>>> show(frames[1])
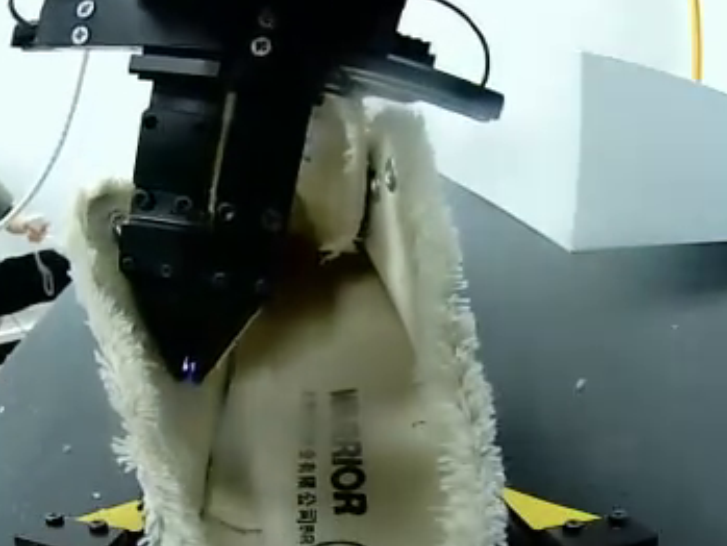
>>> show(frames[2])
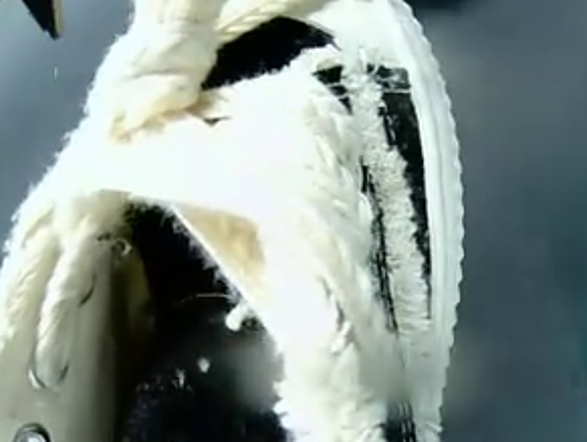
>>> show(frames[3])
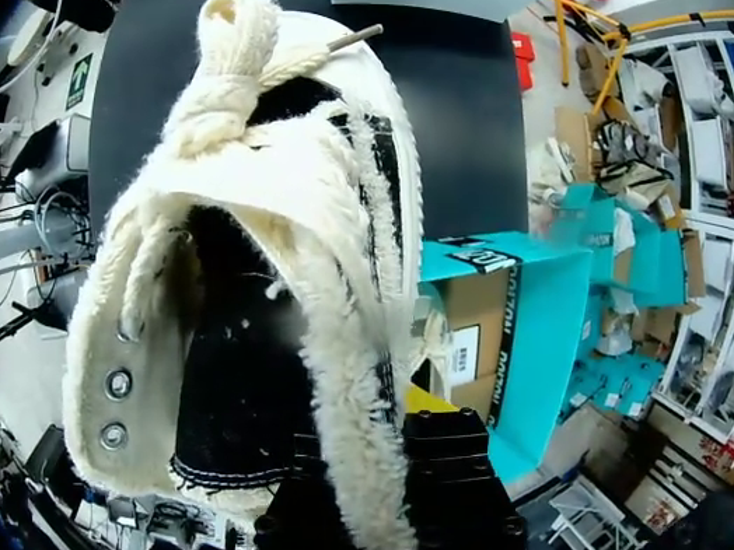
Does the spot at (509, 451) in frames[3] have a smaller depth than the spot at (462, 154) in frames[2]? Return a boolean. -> false
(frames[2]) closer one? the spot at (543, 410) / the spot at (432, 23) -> the spot at (543, 410)
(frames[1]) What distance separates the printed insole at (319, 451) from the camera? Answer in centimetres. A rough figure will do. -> 11 centimeters
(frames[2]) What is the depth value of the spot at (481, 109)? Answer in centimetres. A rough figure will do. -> 29 centimeters
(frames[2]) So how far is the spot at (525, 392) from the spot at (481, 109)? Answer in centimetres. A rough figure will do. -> 21 centimeters
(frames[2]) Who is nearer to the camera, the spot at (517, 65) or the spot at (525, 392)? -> the spot at (525, 392)
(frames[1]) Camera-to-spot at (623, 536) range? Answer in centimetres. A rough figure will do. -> 6 centimeters
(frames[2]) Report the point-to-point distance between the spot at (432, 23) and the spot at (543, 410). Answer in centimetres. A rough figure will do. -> 31 centimeters
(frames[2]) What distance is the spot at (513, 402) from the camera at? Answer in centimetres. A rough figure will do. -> 24 centimeters
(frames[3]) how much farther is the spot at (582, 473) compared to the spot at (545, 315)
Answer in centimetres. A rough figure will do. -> 162 centimeters
